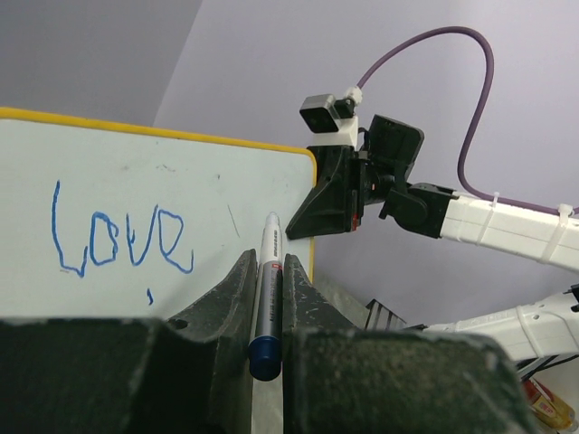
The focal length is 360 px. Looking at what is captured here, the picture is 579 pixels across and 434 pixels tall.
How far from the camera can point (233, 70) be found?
0.802 meters

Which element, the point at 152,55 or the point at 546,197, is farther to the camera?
the point at 152,55

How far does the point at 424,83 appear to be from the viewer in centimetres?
66.8

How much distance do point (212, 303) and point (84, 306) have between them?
0.181m

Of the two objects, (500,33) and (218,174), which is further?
(500,33)

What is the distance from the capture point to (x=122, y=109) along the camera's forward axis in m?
0.807

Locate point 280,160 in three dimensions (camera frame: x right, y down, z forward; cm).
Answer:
(-0.7, -5.9, 35.8)

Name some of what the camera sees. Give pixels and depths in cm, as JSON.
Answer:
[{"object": "whiteboard", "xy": [136, 181], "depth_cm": 24.9}, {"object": "marker", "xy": [266, 289], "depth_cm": 12.2}]

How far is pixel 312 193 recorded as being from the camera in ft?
1.287

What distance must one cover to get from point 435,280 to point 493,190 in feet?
0.732

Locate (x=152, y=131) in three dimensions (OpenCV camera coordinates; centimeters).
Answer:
(-9.8, -6.3, 25.5)

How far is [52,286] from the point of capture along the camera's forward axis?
214 millimetres

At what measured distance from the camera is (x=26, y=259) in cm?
20.3

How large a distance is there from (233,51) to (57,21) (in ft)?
1.109

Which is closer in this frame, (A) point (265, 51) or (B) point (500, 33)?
(B) point (500, 33)

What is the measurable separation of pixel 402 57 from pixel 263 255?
0.649m

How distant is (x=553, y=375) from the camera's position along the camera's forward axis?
32.59 inches

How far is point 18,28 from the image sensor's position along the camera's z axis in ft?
1.766
